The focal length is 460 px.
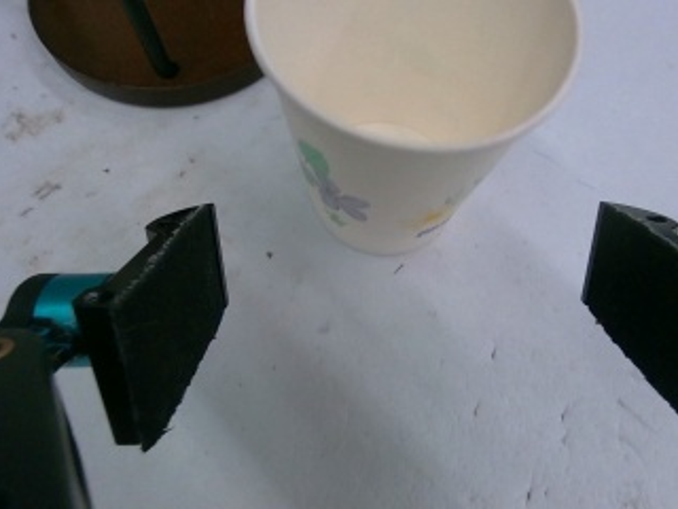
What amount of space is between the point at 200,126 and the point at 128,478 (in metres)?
0.122

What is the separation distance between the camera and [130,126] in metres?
0.179

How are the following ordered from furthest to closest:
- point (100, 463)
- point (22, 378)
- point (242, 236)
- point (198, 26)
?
point (198, 26)
point (242, 236)
point (100, 463)
point (22, 378)

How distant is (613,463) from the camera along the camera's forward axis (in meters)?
0.137

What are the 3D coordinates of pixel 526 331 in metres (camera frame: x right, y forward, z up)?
(0.063, 0.152, -0.026)

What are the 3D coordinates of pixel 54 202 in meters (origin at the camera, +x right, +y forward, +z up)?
(-0.100, 0.167, 0.018)

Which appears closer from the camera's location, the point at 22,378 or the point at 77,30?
the point at 22,378

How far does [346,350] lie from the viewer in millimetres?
149

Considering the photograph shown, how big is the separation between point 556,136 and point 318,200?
0.351 ft

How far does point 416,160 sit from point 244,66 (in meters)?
0.117

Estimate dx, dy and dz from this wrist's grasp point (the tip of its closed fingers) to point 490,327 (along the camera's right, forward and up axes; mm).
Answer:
(35, 41, -18)

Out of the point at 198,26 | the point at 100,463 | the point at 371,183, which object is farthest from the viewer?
the point at 198,26

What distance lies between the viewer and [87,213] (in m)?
0.166

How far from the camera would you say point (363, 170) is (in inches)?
3.85

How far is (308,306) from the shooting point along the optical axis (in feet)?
0.506

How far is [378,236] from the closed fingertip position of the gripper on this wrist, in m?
0.032

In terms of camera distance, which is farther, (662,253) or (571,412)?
(571,412)

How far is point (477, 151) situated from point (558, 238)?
0.096 meters

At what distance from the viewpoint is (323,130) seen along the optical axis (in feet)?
0.295

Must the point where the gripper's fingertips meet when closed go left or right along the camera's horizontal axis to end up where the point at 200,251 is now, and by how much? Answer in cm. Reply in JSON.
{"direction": "left", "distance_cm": 4.3}

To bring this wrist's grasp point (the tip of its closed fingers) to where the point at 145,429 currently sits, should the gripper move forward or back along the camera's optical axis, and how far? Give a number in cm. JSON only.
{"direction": "back", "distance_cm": 4.1}

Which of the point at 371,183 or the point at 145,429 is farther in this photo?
the point at 371,183

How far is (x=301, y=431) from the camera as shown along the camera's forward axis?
0.460 ft

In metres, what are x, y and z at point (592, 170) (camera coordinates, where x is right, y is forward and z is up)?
(0.100, 0.175, 0.033)

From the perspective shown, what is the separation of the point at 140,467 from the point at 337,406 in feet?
0.194

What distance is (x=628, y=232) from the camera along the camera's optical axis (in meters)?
0.088
